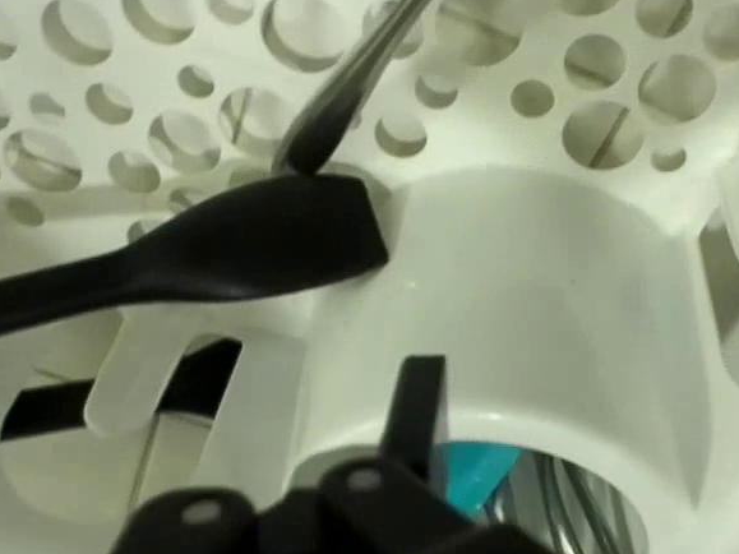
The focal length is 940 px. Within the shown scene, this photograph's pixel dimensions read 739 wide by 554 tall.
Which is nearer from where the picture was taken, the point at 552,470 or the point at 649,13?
the point at 649,13

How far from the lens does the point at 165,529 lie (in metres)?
0.110

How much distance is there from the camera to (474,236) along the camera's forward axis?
0.920ft

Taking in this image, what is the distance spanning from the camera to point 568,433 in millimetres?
232

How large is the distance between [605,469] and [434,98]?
126mm

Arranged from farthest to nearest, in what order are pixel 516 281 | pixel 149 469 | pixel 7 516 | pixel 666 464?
pixel 149 469 → pixel 7 516 → pixel 516 281 → pixel 666 464

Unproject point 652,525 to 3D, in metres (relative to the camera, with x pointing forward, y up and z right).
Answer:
(0.248, -0.068, 0.077)

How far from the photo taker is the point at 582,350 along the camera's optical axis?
25.0cm

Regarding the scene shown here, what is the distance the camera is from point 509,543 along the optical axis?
0.096 m

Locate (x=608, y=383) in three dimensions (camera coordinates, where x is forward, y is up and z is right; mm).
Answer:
(245, -29, 64)

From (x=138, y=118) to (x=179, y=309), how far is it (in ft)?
0.250

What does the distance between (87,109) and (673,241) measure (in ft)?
0.642

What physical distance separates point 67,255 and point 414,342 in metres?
0.162

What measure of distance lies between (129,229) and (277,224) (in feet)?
0.283

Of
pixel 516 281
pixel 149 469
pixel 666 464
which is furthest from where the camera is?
pixel 149 469

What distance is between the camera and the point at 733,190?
0.886ft

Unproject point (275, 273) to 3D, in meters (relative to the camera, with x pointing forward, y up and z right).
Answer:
(0.282, 0.001, -0.027)

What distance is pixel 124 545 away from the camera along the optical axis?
0.109 metres

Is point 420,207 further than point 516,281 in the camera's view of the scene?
Yes

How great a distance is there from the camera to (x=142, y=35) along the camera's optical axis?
300 mm

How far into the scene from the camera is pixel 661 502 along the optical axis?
24.2cm

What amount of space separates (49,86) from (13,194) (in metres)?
0.049

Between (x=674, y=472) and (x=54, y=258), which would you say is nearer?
(x=674, y=472)
